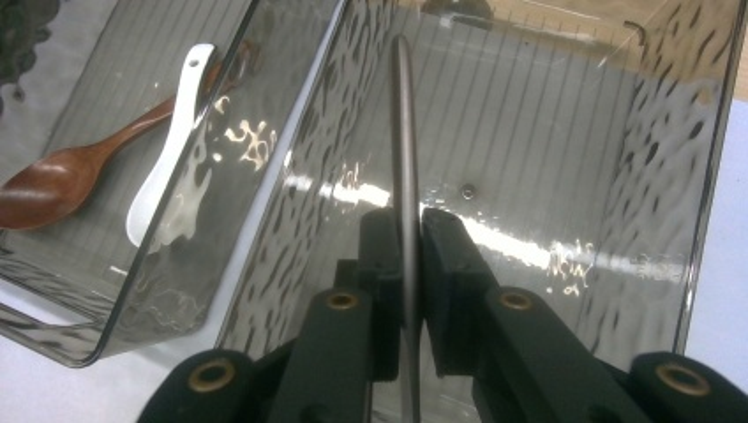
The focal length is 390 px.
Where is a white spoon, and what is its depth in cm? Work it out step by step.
Location: (172, 133)
Edges: (133, 243), (207, 45)
Apparent span = √((207 - 133)² + (243 - 45)²) = 211 px
Physical span ≈ 12.8 cm
Depth = focal length · physical span / apparent span = 390 · 12.8 / 211 = 23.7 cm
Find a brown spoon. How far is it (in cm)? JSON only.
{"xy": [60, 180], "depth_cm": 22.2}
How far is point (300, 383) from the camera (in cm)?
5.1
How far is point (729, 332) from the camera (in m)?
0.195
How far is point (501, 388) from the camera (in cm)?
6.2
